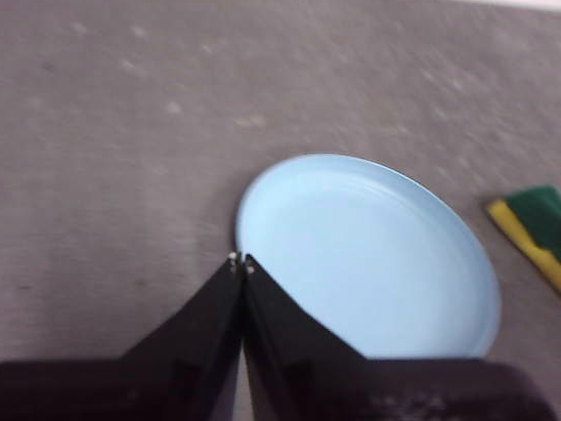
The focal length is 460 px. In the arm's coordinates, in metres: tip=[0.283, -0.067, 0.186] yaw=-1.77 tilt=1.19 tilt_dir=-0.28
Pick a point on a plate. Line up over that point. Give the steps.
Plate: pixel (363, 247)
Spot straight below the gripper: below the image
Error right in the image ≈ 0.137 m
Error up in the image ≈ 0.159 m
Image right, in the arm's axes = (cos(yaw), sin(yaw)) = (cos(-1.77), sin(-1.77)) = (-0.198, -0.980)
Image up, in the arm's axes = (-sin(yaw), cos(yaw)) = (0.980, -0.198)
Move = error right × image right + error up × image up = 0.137 × (-0.198, -0.980) + 0.159 × (0.980, -0.198) = (0.129, -0.166) m
Target = tip + move = (0.283, -0.067) + (0.129, -0.166) = (0.412, -0.233) m
Length of the move = √(0.129² + (-0.166)²) = 0.210 m
Lined up already (within 0.02 m)? 0.210 ≥ 0.02, so no
